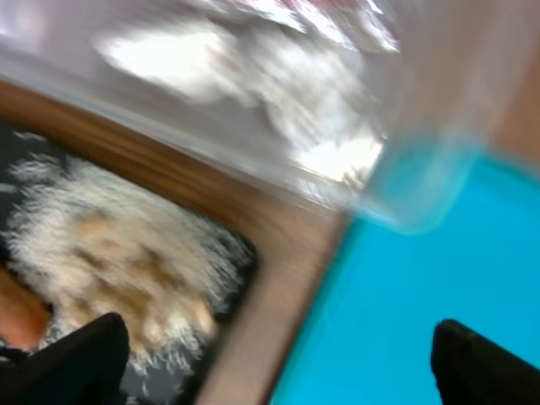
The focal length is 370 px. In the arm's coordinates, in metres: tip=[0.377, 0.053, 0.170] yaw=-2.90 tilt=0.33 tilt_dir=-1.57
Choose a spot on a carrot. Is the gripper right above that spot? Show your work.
Carrot: at (6, 303)
Spot straight below the gripper: (260, 215)
Error right in the picture ≈ -0.167 m
Error up in the picture ≈ -0.052 m
Picture right, in the arm's axes = (cos(yaw), sin(yaw)) = (cos(-2.90), sin(-2.90)) = (-0.971, -0.239)
Picture up, in the arm's axes = (-sin(yaw), cos(yaw)) = (0.239, -0.971)
Move = error right × picture right + error up × picture up = -0.167 × (-0.971, -0.239) + (-0.052) × (0.239, -0.971) = (0.150, 0.090) m
New position = tip + move = (0.377, 0.053) + (0.150, 0.090) = (0.527, 0.143) m
Distance to move = √(0.150² + 0.090²) = 0.175 m
Lined up (within 0.02 m)? 0.175 ≥ 0.02, so no
